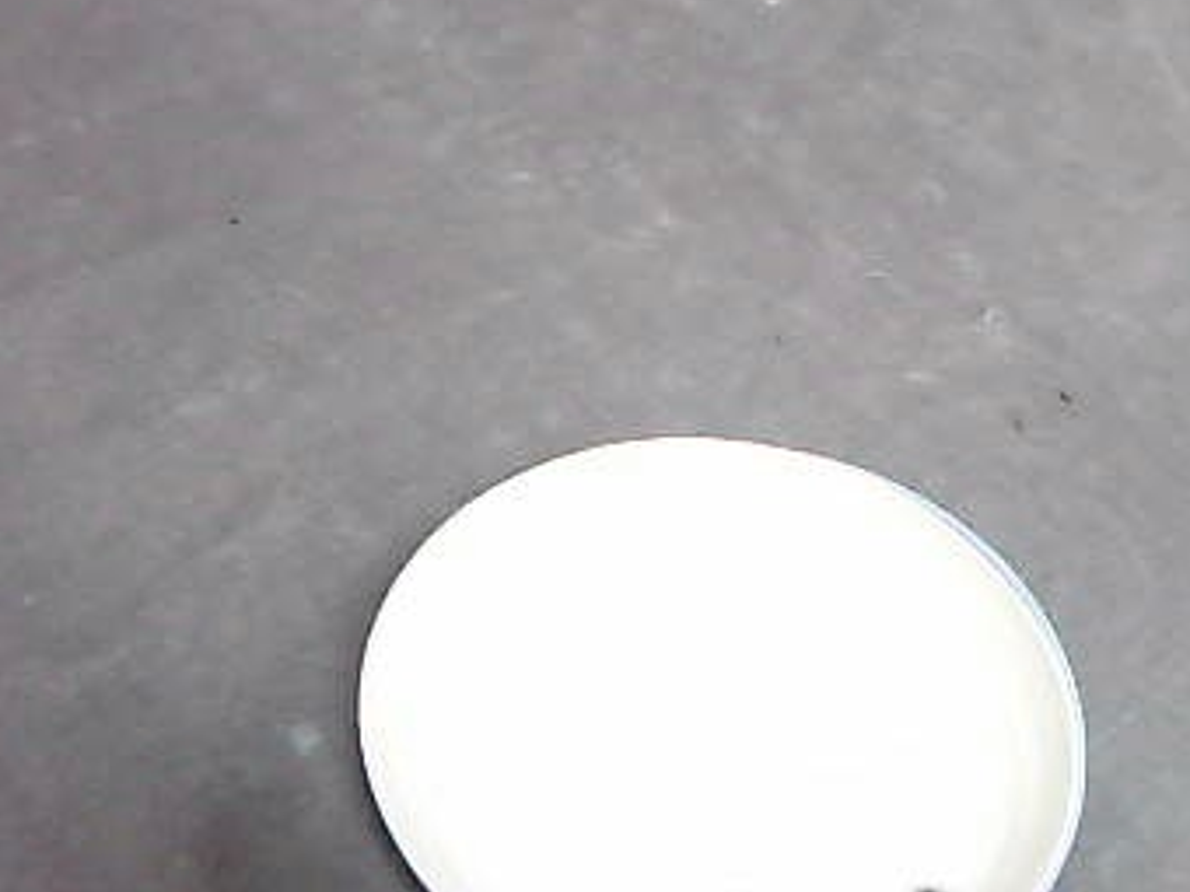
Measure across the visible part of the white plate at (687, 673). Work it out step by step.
True size ≈ 21.4 cm
Edge pixels: (360, 685), (1084, 788)
Size in pixels = √((1084 - 360)² + (788 - 685)²) = 731 px
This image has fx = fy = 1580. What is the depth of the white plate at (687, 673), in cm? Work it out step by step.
Depth = focal length × true size / size in pixels = 1580 × 21.4 / 731 = 46.3 cm
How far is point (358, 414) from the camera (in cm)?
53.7
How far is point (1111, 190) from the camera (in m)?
0.661
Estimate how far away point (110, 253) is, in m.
0.565
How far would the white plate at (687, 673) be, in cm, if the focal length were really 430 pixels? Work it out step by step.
Depth = focal length × true size / size in pixels = 430 × 21.4 / 731 = 12.6 cm
